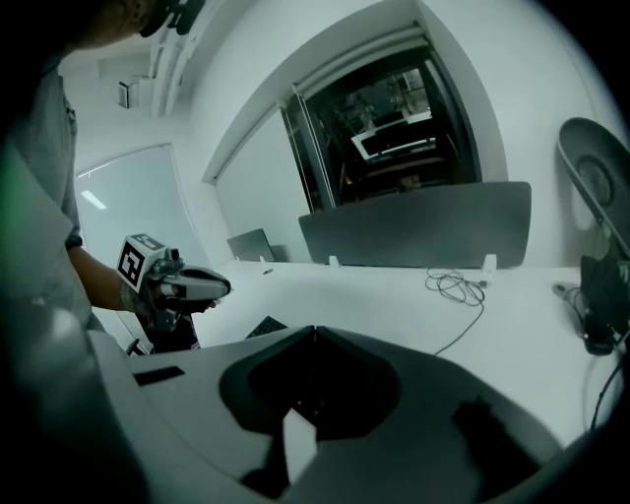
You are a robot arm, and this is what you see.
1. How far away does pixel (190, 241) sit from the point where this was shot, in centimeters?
about 134 cm
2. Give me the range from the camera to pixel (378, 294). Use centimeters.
about 41 cm
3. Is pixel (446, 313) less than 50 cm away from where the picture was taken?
yes
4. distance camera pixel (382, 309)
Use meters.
about 0.35 m
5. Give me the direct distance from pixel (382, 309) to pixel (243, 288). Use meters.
about 0.68 m
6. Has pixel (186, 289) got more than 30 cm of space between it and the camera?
no
